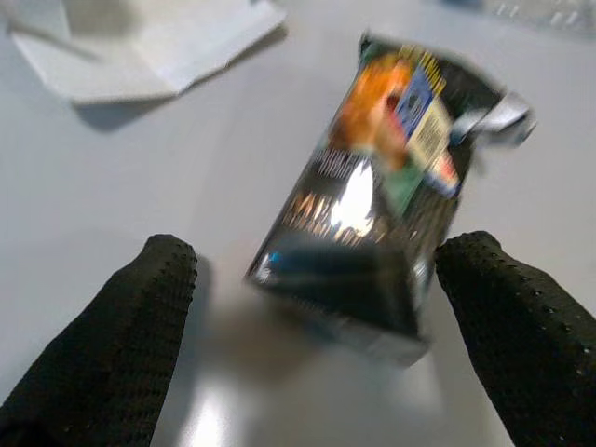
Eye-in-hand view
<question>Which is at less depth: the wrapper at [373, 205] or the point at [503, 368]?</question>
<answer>point at [503, 368]</answer>
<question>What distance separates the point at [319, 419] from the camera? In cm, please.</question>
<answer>9.6</answer>
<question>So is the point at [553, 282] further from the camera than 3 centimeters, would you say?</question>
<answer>Yep.</answer>
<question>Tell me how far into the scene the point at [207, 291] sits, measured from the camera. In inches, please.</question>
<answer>4.3</answer>
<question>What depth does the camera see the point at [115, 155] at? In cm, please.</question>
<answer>12.8</answer>
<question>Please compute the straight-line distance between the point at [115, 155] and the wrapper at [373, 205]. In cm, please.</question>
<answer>8.9</answer>
